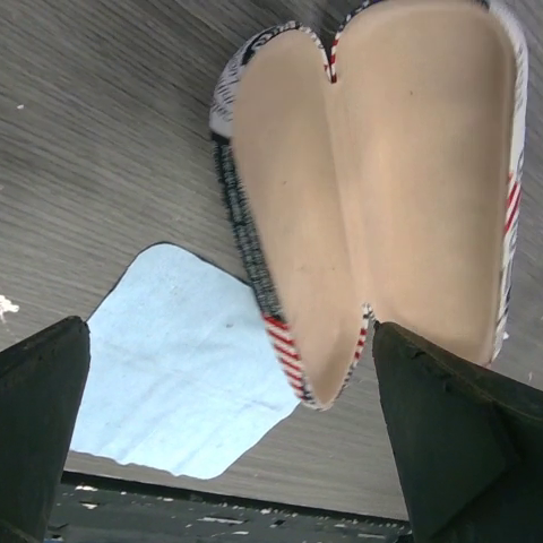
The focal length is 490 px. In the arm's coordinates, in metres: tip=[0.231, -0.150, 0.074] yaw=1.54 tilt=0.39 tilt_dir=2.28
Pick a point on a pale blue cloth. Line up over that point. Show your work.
Pale blue cloth: at (189, 395)
Spot straight below the gripper: (185, 230)
Offset right in the picture: about -0.005 m
Offset up in the picture: about -0.101 m
Picture right, in the arm's axes = (cos(yaw), sin(yaw)) = (cos(1.54), sin(1.54)) = (0.031, 1.000)
Picture up, in the arm's axes = (-sin(yaw), cos(yaw)) = (-1.000, 0.031)
Move = offset right * picture right + offset up * picture up = -0.005 * (0.031, 1.000) + (-0.101) * (-1.000, 0.031) = (0.101, -0.008) m
Target = tip + move = (0.231, -0.150) + (0.101, -0.008) = (0.332, -0.158) m
Length of the move = sqrt(0.101^2 + (-0.008)^2) = 0.101 m
Lined up before moving (within 0.02 m)? 0.101 >= 0.02, so no
